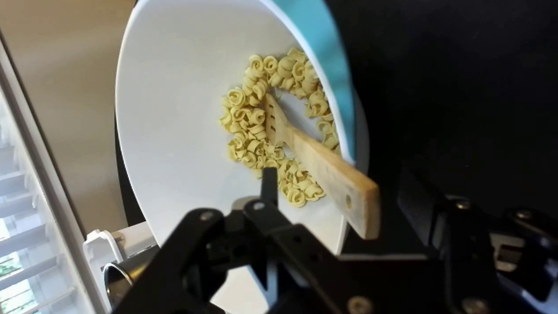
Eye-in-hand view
farther from camera: pixel x=96, y=59 or the bowl near x=182, y=94? Tell me briefly.
Of pixel x=96, y=59 and the bowl near x=182, y=94, the camera is farther from pixel x=96, y=59.
From where this photo was taken, how far away is the curled pasta near x=244, y=118, in inches? Tell me briefly.
The curled pasta near x=244, y=118 sits 16.5 inches from the camera.
How far away does pixel x=295, y=216 sit from the point where this was shot, in inches? Tell me briefly.
Pixel x=295, y=216 appears at a camera distance of 15.8 inches.
Depth order question: does pixel x=540, y=175 come after pixel x=124, y=107 going away from the camera?
no
Determine the distance from the bowl near x=182, y=94 to pixel x=252, y=127. I need it in inches. Tell me briefly.
Measured point to point, the bowl near x=182, y=94 and pixel x=252, y=127 are 3.7 inches apart.
What's the camera's distance to pixel x=252, y=127, in inches? Tell me briefly.
Pixel x=252, y=127 appears at a camera distance of 16.5 inches.
